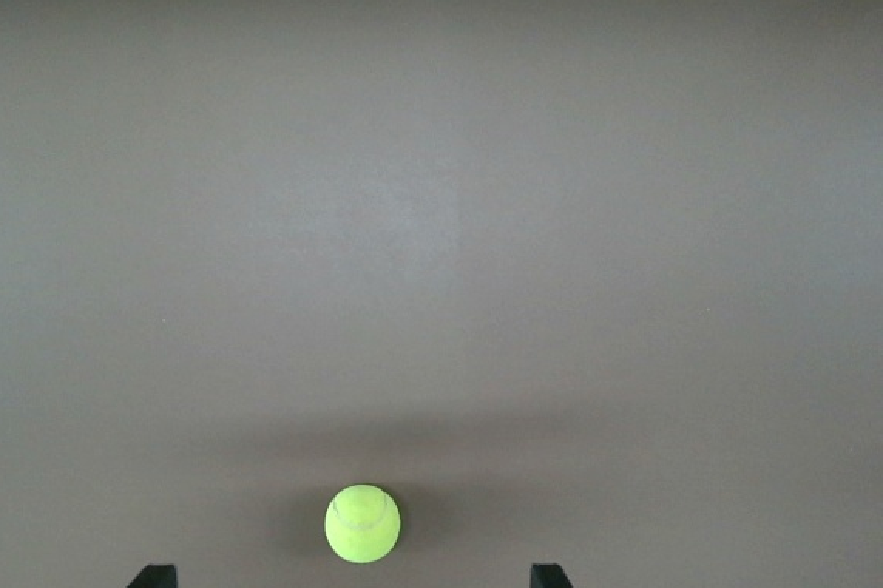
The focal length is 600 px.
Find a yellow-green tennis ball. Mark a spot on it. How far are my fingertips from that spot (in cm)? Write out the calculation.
Where the fingertips would meet: pixel (356, 577), depth ≈ 16.4 cm
Yellow-green tennis ball: pixel (363, 513), depth ≈ 49.7 cm
Ahead = object depth - fingertip depth = 49.7 - 16.4 = 33.3 cm
Right of the fingertips ≈ -1.5 cm
Down from the fingertips ≈ 7.3 cm
Distance = √(ahead² + right² + down²) = √(33.3² + (-1.5)² + 7.3²) = 34.1 cm
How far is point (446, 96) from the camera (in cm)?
51.8
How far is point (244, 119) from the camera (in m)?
0.522
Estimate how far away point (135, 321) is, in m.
0.540
